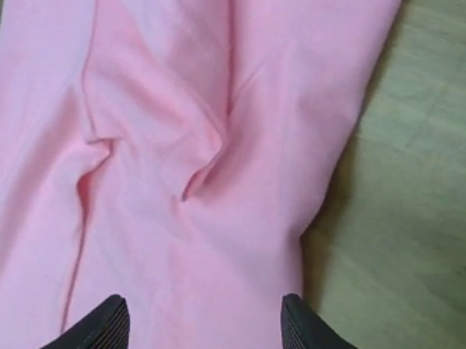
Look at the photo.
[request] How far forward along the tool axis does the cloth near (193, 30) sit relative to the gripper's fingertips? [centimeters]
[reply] About 13.9cm, forward only.
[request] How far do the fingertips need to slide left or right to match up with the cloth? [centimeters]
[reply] Around 0.7cm left.
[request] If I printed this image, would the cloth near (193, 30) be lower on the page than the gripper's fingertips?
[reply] No.
